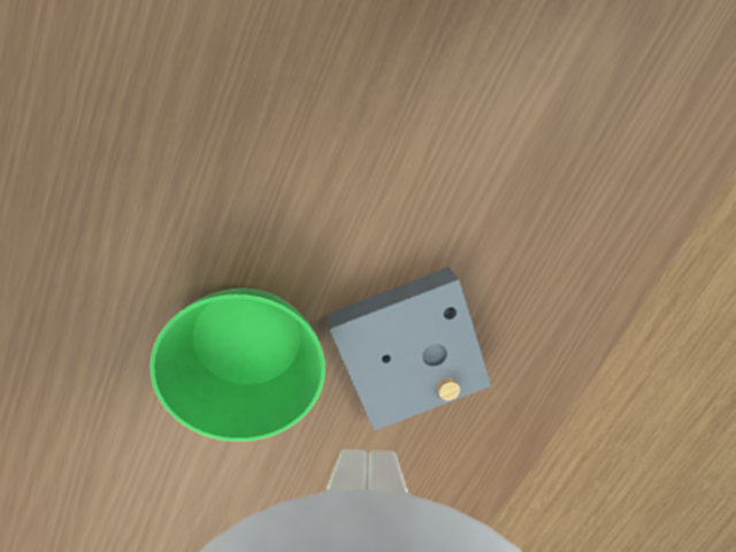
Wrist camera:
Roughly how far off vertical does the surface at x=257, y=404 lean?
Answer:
20 degrees
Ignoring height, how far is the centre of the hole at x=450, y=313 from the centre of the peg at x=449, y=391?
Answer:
57mm
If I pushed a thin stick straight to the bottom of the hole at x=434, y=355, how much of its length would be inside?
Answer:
5mm
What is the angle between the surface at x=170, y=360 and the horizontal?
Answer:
72 degrees
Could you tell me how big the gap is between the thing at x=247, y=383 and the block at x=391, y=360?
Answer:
10mm
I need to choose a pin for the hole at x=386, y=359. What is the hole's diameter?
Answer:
7mm
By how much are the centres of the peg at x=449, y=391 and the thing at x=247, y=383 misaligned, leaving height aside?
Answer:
141mm
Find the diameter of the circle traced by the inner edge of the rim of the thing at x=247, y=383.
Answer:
97mm
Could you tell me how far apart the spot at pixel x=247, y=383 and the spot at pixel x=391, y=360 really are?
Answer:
104mm
